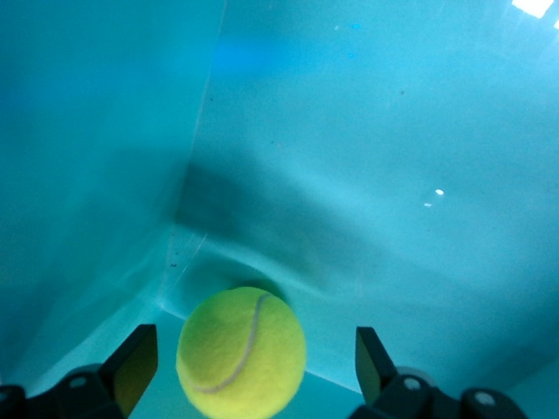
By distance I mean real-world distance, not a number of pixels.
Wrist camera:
How far apart, point to point, are pixel x=95, y=207 and pixel x=377, y=236? Roughly is fine.
Answer: Just about 5 inches.
How far off is pixel x=95, y=207 from whoever took this picture? Roughly is fine.
Answer: It's 5 inches away.
Need depth of pixel x=457, y=207 from the camera. Roughly is fine.
Answer: About 6 inches from the camera.
What distance is pixel x=215, y=139 from the camera at? Roughly is fine.
Answer: The depth is 7 inches.
